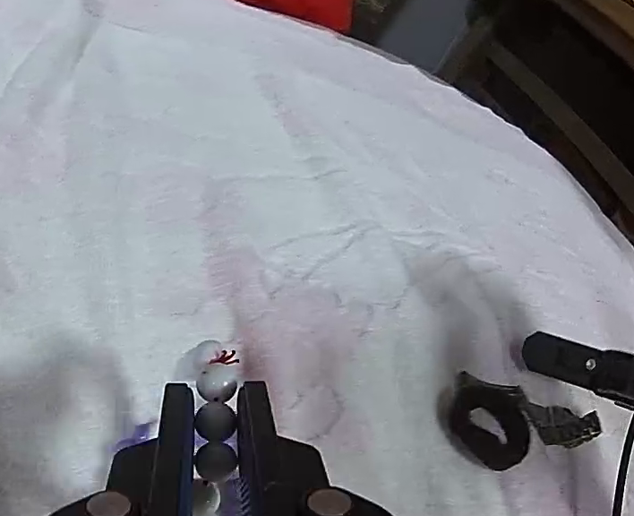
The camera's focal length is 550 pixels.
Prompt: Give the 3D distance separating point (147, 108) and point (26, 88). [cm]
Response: About 7 cm.

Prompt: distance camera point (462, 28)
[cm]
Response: About 110 cm.

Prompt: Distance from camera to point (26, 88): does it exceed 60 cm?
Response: No.

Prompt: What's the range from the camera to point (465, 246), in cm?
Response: About 36 cm.

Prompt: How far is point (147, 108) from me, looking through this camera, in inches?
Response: About 12 in.

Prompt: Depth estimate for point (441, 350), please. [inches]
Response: About 11 in.

